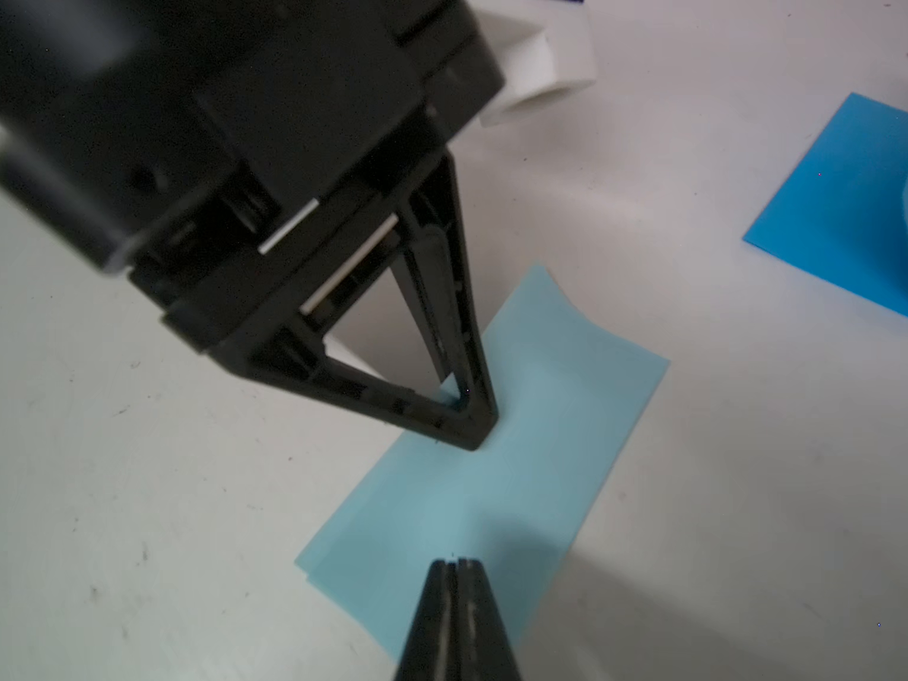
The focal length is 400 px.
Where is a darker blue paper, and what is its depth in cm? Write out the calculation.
Pixel: (498, 506)
Endpoints: (376, 638), (619, 337)
Size in pixels = √((619 − 376)² + (638 − 337)²) = 387 px
Actual size ≈ 12.1 cm
Depth = focal length × actual size ÷ size in pixels = 400 × 12.1 ÷ 387 = 12.5 cm
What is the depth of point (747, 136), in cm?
19.6
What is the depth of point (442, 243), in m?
0.097
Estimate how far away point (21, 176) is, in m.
0.044
